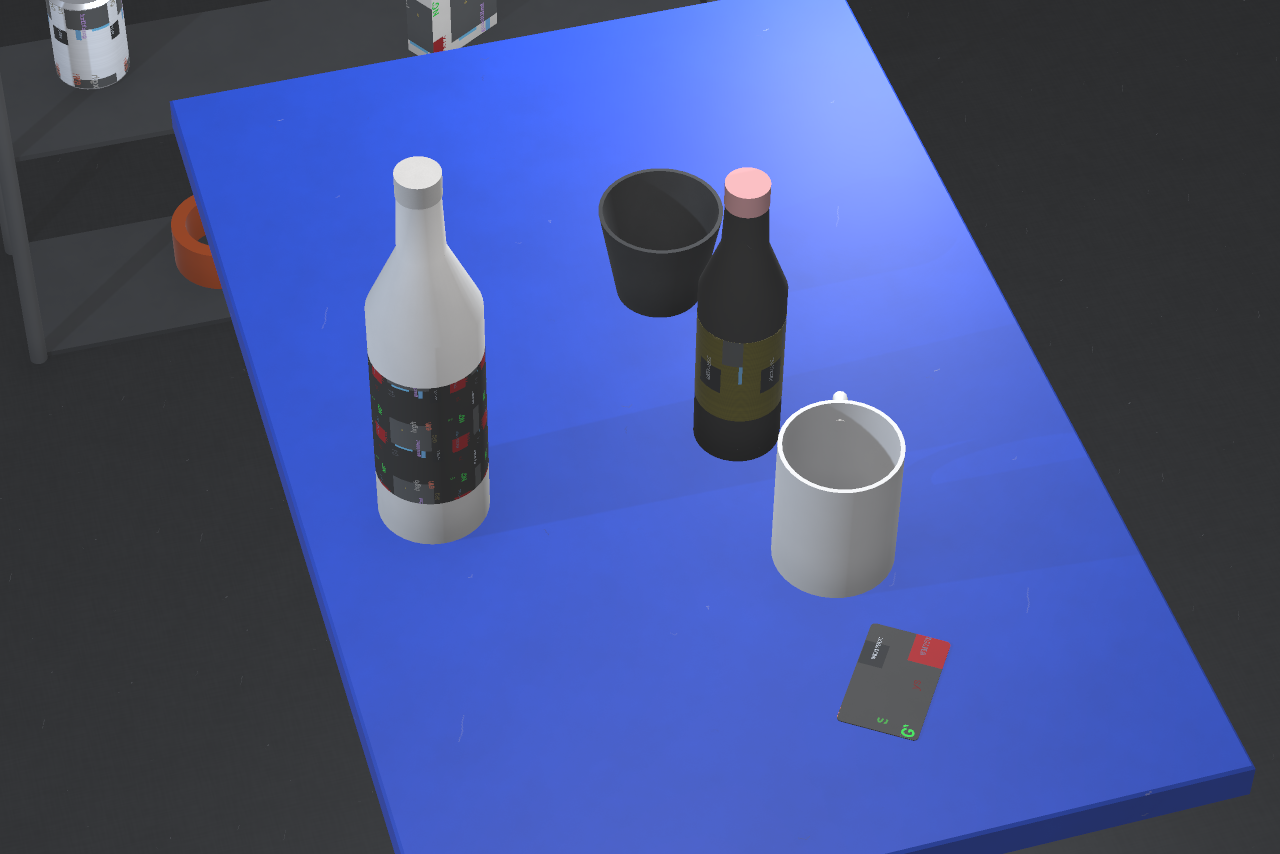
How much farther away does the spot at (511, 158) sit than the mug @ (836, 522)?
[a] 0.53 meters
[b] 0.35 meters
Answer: [b] 0.35 meters
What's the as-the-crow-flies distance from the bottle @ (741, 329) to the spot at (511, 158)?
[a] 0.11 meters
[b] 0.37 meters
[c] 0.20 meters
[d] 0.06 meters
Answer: [b] 0.37 meters
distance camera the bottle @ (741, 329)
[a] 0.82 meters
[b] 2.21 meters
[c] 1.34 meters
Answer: [b] 2.21 meters
